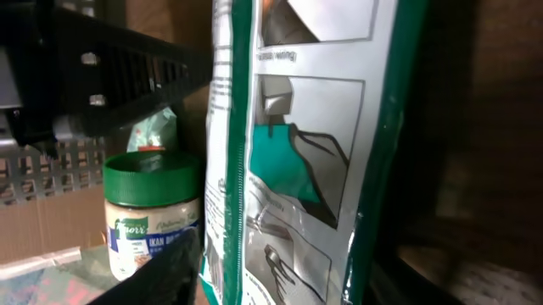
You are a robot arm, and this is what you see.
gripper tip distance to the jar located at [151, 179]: 4.4 inches
